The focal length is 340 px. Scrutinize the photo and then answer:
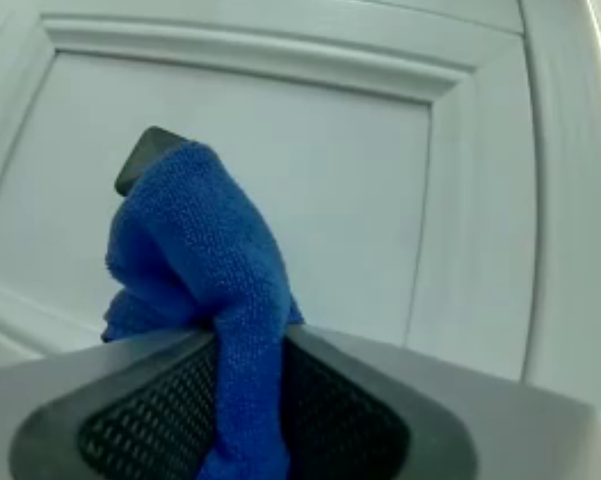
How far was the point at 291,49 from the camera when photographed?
0.448 feet

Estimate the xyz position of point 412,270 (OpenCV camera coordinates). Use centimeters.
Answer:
(4.3, 1.3, 13.5)

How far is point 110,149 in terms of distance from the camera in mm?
135

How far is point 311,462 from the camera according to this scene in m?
0.099

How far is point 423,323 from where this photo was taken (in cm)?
13.1

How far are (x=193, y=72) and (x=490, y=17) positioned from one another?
0.156 m

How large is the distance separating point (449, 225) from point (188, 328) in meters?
0.102

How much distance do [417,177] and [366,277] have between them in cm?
4.6

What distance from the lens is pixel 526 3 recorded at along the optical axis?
5.81 inches

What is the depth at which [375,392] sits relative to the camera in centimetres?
7.3

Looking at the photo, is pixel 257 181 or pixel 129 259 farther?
pixel 257 181

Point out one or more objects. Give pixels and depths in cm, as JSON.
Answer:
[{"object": "blue cloth", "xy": [204, 312], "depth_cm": 10.7}]

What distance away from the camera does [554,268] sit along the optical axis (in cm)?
13.2

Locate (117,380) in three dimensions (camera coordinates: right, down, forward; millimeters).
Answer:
(-38, 32, 69)

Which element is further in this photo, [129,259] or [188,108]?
[188,108]

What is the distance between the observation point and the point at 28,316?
12.2 centimetres

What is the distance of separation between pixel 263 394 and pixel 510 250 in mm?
107
